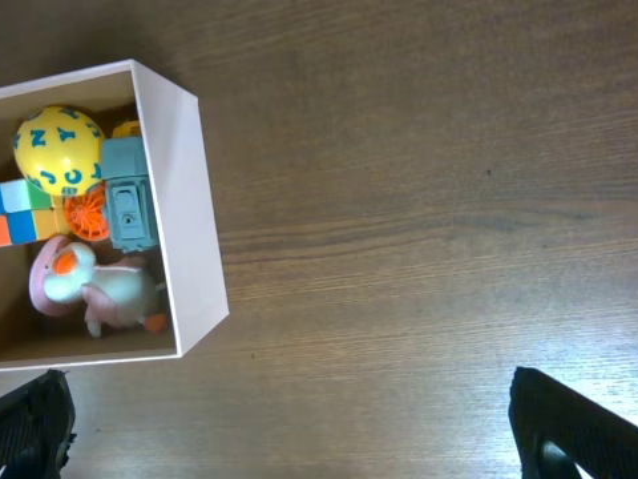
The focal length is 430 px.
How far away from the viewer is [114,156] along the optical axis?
289mm

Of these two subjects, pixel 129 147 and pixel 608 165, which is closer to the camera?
pixel 129 147

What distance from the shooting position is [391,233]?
1.145 feet

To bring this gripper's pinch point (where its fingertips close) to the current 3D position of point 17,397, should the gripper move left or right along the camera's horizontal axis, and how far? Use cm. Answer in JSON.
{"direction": "left", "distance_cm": 4.8}

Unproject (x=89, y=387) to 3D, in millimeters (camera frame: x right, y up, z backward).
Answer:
(-217, -140, -388)

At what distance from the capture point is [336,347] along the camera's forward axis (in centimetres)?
36.2

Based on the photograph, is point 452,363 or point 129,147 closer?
point 129,147

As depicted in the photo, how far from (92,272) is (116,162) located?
103 millimetres

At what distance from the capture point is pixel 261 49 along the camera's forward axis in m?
0.344

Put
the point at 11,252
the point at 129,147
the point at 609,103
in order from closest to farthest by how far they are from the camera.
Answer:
the point at 129,147 → the point at 609,103 → the point at 11,252

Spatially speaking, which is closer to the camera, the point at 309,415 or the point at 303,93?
the point at 303,93

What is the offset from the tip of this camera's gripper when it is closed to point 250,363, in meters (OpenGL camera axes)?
(-0.051, -0.073, -0.276)

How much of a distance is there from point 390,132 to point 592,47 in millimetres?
151

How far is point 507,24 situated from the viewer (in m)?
0.327

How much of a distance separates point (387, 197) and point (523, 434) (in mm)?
265

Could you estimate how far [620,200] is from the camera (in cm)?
33.2

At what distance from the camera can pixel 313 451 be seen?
1.224ft

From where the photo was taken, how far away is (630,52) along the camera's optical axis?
0.322 meters

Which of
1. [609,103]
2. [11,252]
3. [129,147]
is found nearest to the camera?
[129,147]

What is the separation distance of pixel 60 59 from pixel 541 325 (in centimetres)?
45.8

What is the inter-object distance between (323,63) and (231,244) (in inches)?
6.45

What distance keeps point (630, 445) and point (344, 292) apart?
29.3cm

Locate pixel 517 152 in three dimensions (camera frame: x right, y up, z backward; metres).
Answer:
(0.147, 0.065, -0.335)

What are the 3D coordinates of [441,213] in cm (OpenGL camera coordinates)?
(9.4, 2.0, -34.4)

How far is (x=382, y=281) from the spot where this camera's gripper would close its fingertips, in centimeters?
26.5

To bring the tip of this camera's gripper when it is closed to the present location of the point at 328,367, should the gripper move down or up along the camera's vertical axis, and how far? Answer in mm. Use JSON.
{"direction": "down", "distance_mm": 73}

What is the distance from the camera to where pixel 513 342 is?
34.9cm
